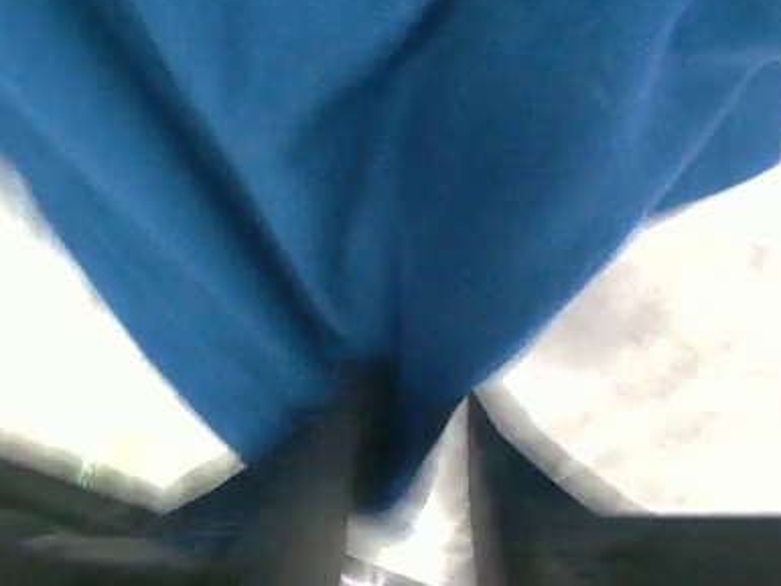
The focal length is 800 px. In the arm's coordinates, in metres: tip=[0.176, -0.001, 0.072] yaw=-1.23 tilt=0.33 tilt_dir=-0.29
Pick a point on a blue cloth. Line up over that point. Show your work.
Blue cloth: at (343, 74)
Where the gripper would land: (390, 297)
Offset right in the picture ≈ -0.005 m
Offset up in the picture ≈ 0.040 m
Picture right, in the arm's axes = (cos(yaw), sin(yaw)) = (cos(-1.23), sin(-1.23)) = (0.334, -0.942)
Picture up, in the arm's axes = (-sin(yaw), cos(yaw)) = (0.942, 0.334)
Move = offset right × picture right + offset up × picture up = -0.005 × (0.334, -0.942) + 0.040 × (0.942, 0.334) = (0.036, 0.018) m
Goal = tip + move = (0.176, -0.001) + (0.036, 0.018) = (0.212, 0.017) m
Distance to move = √(0.036² + 0.018²) = 0.040 m
Already lined up (within 0.02 m)? 0.040 ≥ 0.02, so no
